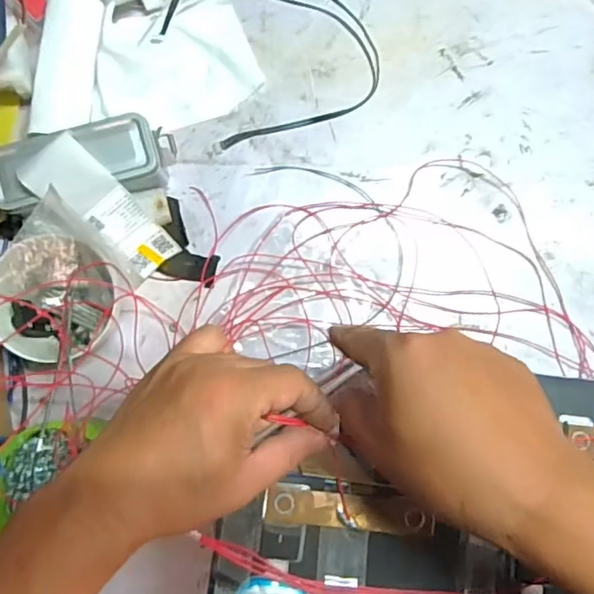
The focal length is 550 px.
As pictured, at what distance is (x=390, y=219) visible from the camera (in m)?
0.565

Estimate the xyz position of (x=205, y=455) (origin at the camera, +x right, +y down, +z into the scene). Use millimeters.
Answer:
(-46, 80, 282)

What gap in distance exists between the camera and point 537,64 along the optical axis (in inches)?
22.84

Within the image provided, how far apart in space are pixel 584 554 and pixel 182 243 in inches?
17.31

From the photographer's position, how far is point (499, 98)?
22.77 inches

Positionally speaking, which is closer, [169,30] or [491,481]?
[491,481]

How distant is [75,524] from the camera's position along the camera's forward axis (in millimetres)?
273

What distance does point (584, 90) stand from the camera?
57.6 centimetres

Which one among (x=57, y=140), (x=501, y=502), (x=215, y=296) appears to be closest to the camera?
(x=501, y=502)

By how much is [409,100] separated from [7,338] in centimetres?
45.9

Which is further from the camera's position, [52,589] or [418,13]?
[418,13]

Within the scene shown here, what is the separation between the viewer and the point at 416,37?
57.9 centimetres

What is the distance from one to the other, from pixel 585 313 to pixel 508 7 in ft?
1.120

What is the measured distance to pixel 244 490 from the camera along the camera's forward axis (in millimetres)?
302

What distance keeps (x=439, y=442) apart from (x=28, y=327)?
41.2cm

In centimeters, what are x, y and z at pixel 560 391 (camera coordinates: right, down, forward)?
(17.1, 6.1, 35.0)

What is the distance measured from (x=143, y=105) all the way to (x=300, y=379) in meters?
0.371

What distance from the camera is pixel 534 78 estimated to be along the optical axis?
57.8 cm

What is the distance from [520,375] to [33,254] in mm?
425

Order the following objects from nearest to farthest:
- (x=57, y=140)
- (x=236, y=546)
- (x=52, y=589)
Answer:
(x=52, y=589) → (x=236, y=546) → (x=57, y=140)

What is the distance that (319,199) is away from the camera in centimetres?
56.7

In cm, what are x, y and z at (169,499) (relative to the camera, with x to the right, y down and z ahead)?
(-6.4, 10.2, 28.0)

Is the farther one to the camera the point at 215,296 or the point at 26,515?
the point at 215,296
